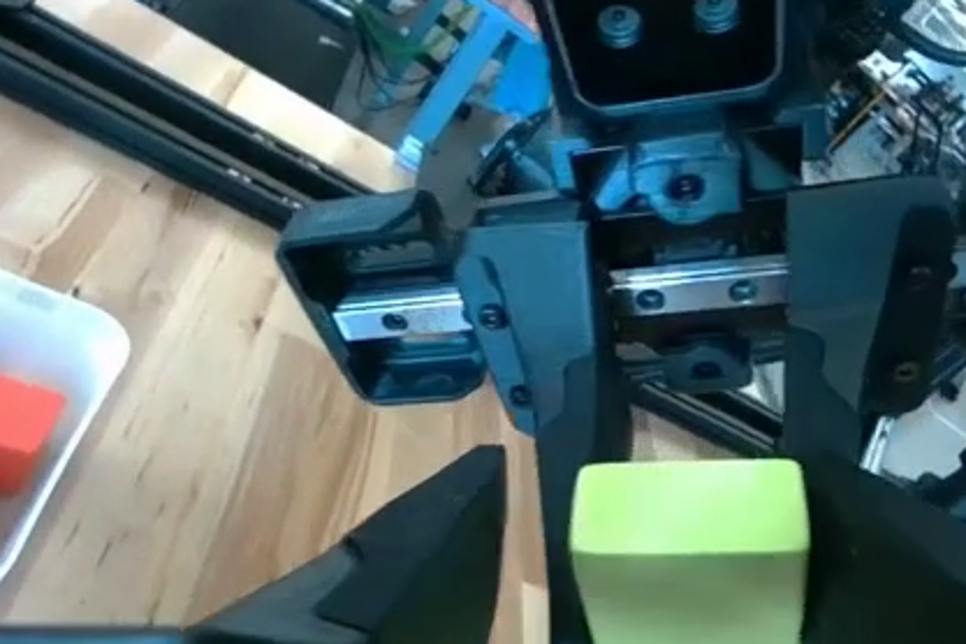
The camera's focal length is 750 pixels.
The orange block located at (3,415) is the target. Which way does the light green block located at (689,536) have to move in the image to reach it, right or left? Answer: Left
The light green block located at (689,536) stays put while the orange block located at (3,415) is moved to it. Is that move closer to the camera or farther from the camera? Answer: Closer
